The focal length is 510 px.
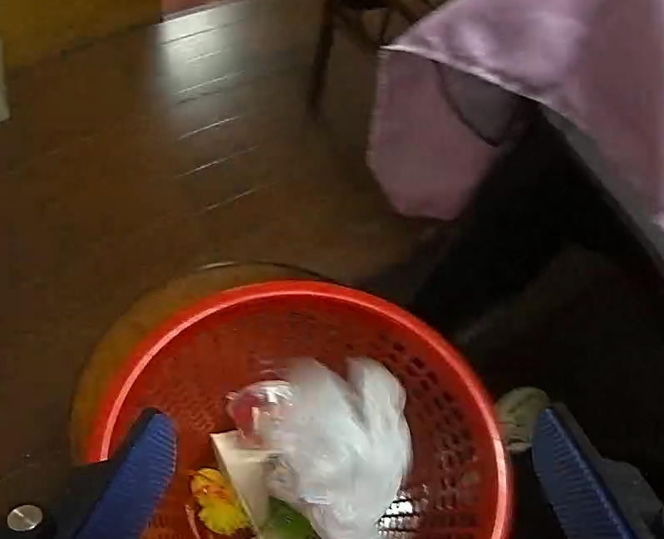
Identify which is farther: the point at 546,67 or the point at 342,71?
the point at 342,71

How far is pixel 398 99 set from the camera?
0.290 m

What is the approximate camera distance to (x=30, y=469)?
66.6 cm

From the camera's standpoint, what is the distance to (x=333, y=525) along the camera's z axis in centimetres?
25.4

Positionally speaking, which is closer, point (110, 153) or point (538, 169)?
point (538, 169)

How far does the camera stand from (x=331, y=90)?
118.9 centimetres

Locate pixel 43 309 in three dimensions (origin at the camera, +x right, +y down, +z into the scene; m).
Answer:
(-0.509, 0.068, 0.799)

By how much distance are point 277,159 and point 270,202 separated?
4.58 inches

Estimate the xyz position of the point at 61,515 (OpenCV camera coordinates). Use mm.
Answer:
(-49, 44, 76)

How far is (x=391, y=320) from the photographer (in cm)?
27.1

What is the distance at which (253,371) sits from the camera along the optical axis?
324 mm

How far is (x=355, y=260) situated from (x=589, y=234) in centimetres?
65.3

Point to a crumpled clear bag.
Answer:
(346, 451)

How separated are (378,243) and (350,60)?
0.573 metres

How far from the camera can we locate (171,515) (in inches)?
11.56

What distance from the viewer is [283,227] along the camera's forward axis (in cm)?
96.5

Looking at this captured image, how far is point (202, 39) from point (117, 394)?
1.260 m

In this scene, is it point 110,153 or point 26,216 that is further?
point 110,153
